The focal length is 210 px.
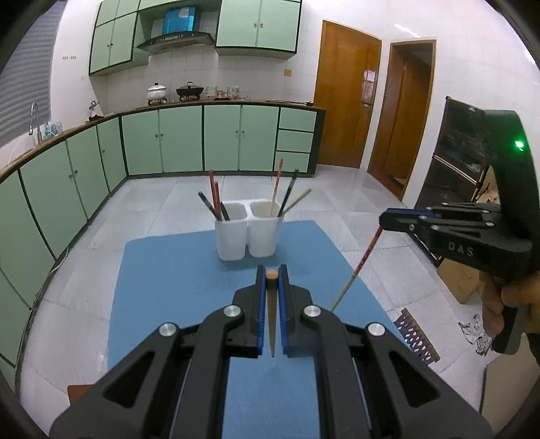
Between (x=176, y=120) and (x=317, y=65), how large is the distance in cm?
178.0

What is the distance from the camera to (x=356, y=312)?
1.277ft

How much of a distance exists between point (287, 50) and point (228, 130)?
3.382 feet

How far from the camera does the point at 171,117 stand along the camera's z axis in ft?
5.498

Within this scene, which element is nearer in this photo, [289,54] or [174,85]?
[289,54]

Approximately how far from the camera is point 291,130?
1.945 metres

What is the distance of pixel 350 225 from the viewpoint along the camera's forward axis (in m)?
1.588

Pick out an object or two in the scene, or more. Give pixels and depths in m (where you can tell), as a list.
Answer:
- white two-cup plastic holder (249, 233): 0.457 m
- plain bamboo chopstick (270, 303)

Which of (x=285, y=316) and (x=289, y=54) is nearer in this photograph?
(x=285, y=316)

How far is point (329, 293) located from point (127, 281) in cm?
46.8

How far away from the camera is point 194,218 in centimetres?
146.9

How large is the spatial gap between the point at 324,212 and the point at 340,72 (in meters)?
1.911

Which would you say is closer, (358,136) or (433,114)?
(433,114)

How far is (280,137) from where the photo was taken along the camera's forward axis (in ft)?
6.474

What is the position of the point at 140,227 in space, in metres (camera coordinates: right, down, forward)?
(-0.963, 0.048, 1.306)

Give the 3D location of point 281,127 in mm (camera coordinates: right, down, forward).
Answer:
(105, -927, 1916)

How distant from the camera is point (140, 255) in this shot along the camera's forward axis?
0.455 metres

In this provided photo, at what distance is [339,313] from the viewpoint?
1.267 feet
